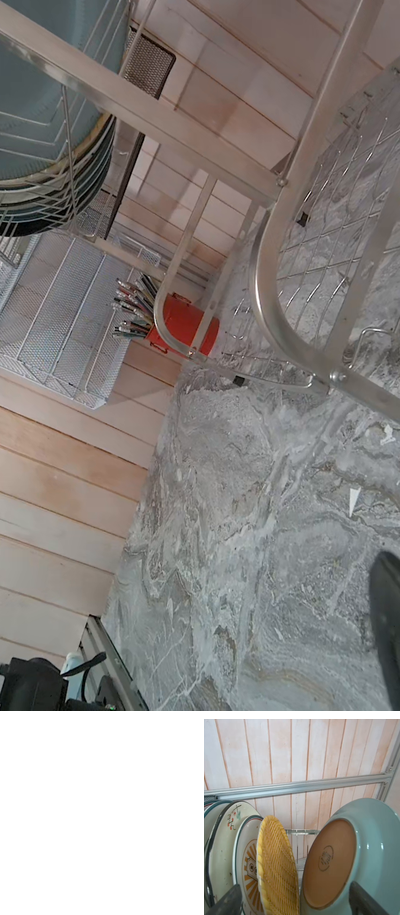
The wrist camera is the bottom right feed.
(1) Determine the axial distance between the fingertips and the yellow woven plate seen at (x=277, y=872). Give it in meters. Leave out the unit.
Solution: 0.104
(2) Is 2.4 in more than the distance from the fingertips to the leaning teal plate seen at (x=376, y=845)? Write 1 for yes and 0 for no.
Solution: 0
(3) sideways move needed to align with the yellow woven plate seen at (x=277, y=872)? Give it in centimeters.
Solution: 2.8 left
